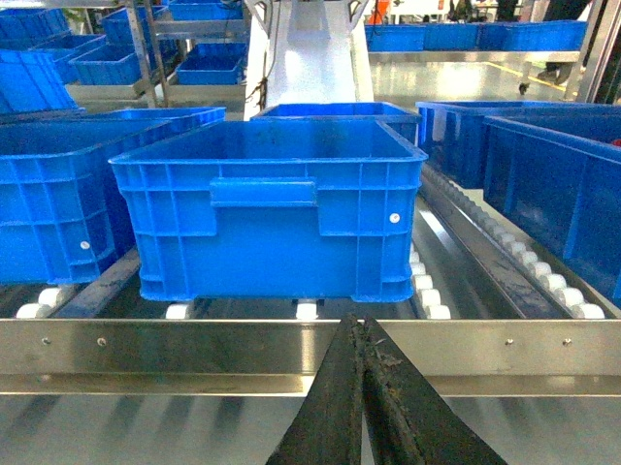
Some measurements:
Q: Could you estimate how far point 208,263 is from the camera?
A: 0.426 meters
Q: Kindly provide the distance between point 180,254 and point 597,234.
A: 0.482 meters
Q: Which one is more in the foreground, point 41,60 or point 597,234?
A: point 597,234
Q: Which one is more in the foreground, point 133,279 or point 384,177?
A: point 384,177
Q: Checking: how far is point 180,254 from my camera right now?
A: 0.421 meters
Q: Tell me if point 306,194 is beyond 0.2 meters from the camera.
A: yep
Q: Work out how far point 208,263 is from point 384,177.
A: 0.208 meters
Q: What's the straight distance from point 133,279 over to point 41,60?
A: 0.970 meters
